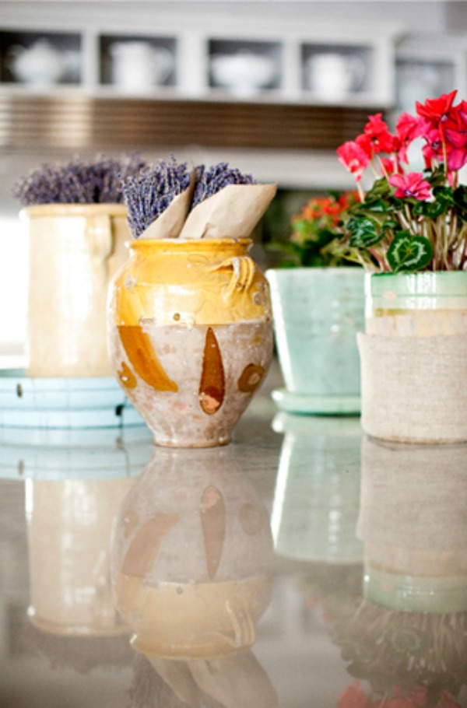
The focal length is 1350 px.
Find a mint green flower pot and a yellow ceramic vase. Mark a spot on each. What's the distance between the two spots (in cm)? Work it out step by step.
Mint green flower pot: pixel (318, 337), depth: about 195.3 cm
Yellow ceramic vase: pixel (190, 335), depth: about 156.5 cm
Offset in the image plane: about 17.3 cm
Depth offset = 195.3 - 156.5 = 38.8 cm
Straight-line distance = sqrt(offset in the image plane^2 + depth offset^2) = sqrt(17.3^2 + 38.8^2) = 42.5 cm
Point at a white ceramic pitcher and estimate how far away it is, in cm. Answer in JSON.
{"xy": [139, 64], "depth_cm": 435.3}
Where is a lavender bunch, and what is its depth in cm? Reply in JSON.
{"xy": [78, 181], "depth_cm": 183.4}
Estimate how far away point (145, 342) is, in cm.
157.5
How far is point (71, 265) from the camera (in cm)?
181.7
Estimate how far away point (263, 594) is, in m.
1.145
